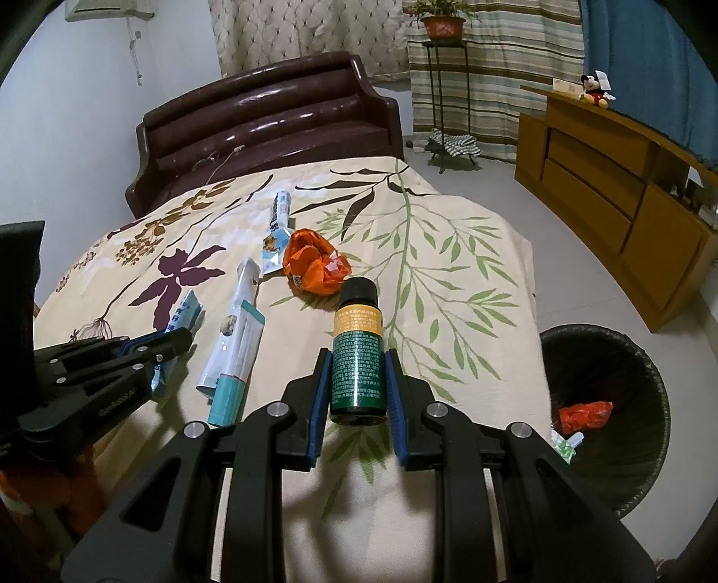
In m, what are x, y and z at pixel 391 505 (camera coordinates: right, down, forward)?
(0.015, 0.098, 0.097)

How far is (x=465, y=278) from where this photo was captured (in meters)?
0.189

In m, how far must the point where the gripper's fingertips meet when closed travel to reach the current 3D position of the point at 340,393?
0.031

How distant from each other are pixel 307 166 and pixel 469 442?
0.511m

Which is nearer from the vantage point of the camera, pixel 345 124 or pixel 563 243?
pixel 563 243

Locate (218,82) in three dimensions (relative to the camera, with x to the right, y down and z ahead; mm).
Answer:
(-1078, -1589, 1464)

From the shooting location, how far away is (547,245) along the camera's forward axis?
3.545 ft

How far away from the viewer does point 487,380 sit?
0.133m

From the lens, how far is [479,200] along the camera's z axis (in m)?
1.428

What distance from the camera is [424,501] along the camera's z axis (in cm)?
9.6

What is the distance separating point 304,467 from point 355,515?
67mm

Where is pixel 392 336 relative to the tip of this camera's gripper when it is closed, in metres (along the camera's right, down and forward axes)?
(0.019, -0.008, 0.037)

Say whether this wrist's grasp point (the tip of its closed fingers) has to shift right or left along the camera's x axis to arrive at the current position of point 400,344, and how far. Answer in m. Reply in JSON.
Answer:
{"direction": "right", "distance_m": 0.023}

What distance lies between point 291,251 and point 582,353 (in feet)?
1.179

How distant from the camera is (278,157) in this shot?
1461 millimetres

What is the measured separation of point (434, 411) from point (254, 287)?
0.173 metres

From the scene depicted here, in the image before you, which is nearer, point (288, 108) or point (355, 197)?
point (355, 197)

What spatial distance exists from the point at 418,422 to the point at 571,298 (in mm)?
1126

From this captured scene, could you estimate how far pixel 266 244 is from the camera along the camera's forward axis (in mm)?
239

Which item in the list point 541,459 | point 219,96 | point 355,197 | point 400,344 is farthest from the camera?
point 219,96

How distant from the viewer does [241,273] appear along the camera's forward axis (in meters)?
0.203

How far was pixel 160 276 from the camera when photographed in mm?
260

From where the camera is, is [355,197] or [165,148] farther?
[165,148]

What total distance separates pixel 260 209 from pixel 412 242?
21.0 cm

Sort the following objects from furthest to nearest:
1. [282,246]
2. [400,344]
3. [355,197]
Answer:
[355,197] → [282,246] → [400,344]

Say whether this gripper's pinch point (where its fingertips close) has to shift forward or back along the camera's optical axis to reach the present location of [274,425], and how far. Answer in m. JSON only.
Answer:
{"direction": "back", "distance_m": 0.062}

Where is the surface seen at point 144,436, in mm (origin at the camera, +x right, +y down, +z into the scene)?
(-148, 101, 127)
